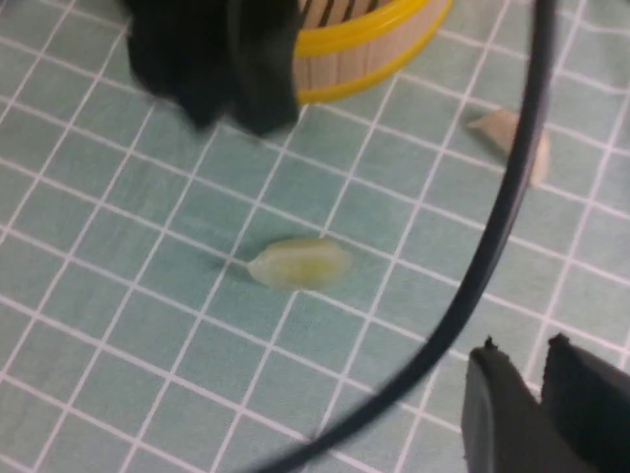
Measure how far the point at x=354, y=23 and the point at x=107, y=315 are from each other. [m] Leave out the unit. 0.227
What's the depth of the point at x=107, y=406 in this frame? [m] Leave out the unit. 0.345
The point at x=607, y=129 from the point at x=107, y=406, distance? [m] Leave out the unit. 0.354
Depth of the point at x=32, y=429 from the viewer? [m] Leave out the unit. 0.342
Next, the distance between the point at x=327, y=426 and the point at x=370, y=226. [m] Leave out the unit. 0.124
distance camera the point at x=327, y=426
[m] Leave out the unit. 0.341
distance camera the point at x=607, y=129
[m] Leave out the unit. 0.392
